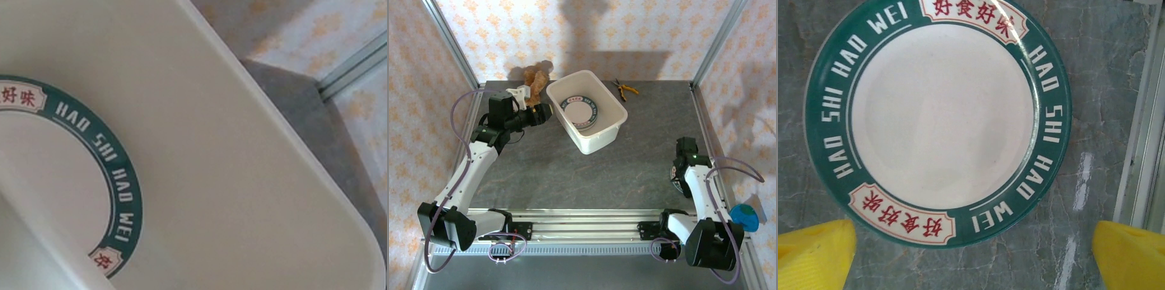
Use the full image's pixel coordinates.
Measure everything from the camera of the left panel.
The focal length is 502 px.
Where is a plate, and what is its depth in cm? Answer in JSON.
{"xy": [65, 177], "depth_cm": 40.9}
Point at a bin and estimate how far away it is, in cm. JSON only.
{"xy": [224, 209], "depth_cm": 42.8}
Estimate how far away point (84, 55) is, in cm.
42.1
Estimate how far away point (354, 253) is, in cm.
37.1
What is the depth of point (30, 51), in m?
0.394
